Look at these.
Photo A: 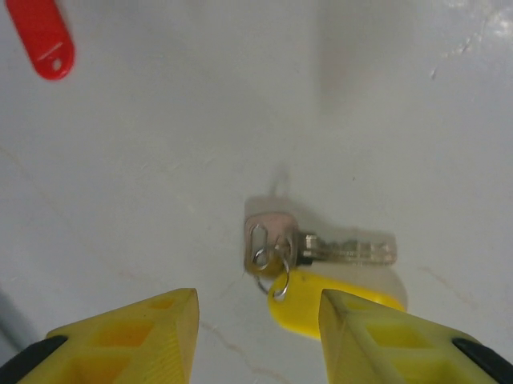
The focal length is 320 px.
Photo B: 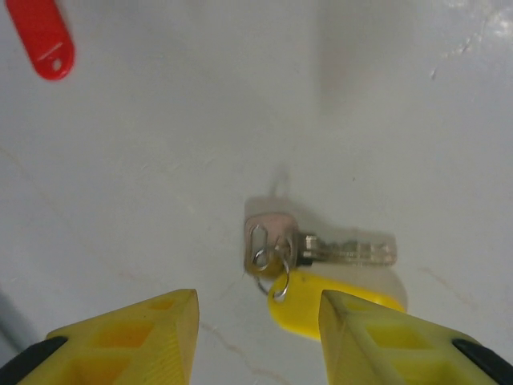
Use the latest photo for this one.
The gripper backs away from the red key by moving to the right.
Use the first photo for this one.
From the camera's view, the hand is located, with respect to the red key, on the right.
